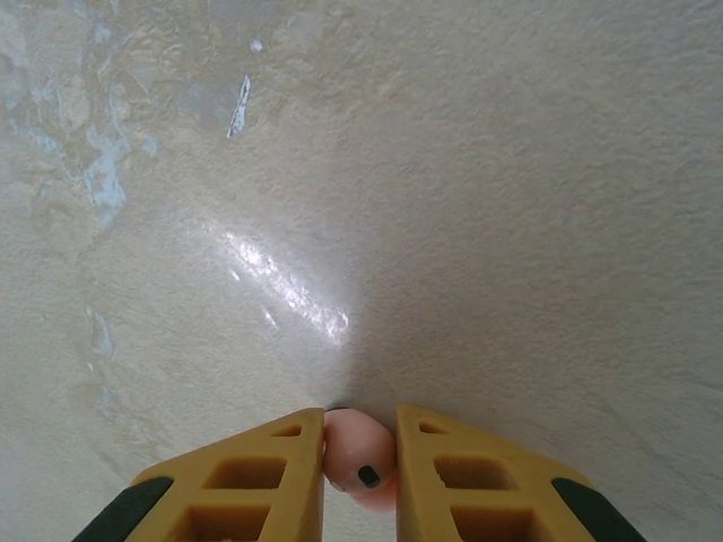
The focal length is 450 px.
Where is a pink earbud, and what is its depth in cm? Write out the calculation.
Position in the image: (359, 446)
Edges: (359, 411), (359, 503)
Size in pixels = 503 - 411 = 92 px
Real size: about 1.8 cm
Distance = focal length * real size / size in pixels = 450 * 1.8 / 92 = 8.8 cm
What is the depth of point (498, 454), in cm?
7.1
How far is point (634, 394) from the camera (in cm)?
7.7
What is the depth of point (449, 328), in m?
0.086
